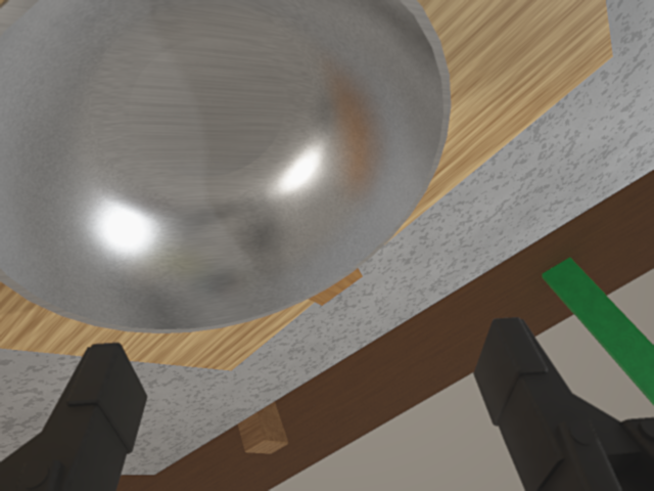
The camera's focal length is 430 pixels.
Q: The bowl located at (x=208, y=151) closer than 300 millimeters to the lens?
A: yes
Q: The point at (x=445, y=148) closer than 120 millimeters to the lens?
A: no
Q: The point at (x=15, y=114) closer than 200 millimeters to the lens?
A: yes
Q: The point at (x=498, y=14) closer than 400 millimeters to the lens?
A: yes
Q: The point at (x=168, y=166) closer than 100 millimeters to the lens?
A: no
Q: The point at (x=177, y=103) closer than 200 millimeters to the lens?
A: yes
